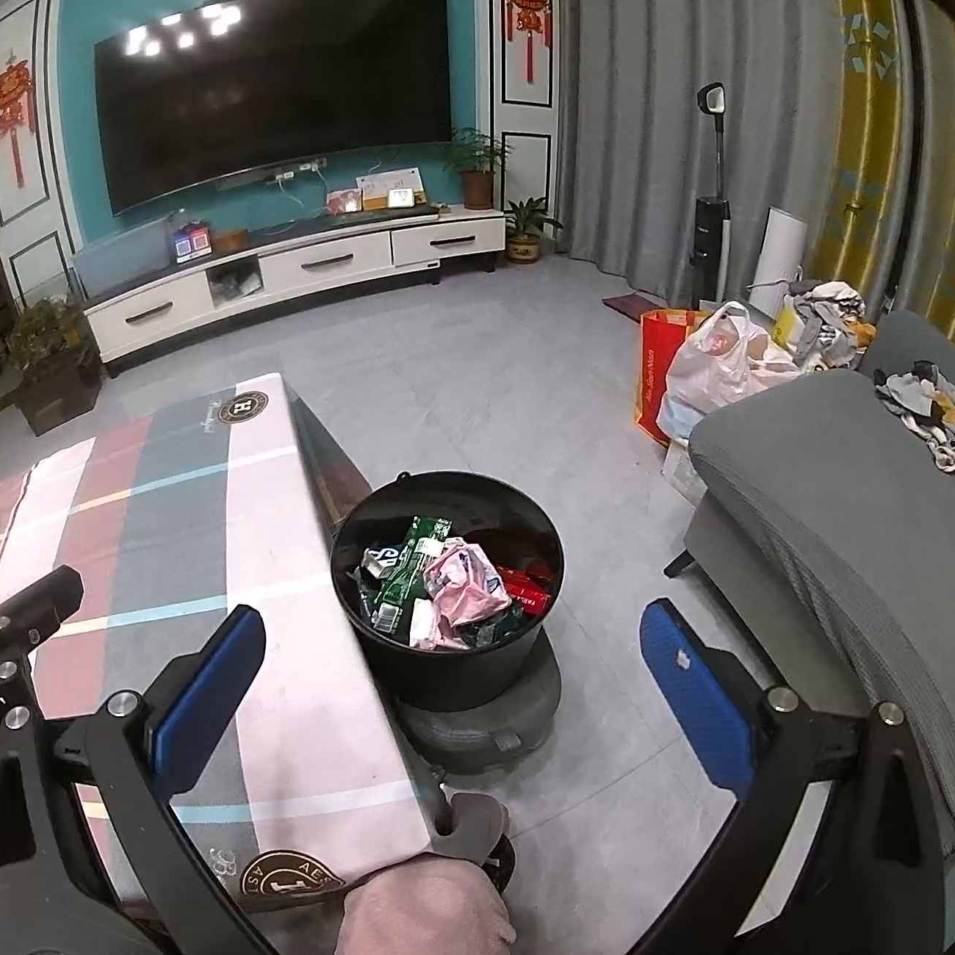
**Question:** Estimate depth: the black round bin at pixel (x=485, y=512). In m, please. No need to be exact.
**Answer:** 0.52 m.

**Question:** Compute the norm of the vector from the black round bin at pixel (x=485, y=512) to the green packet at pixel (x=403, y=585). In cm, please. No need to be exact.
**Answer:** 14 cm.

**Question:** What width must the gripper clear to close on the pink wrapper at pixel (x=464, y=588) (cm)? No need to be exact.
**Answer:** 6 cm.

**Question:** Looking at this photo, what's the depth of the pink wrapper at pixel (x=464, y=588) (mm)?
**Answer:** 372 mm.

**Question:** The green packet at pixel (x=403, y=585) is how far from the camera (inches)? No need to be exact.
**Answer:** 17 in.

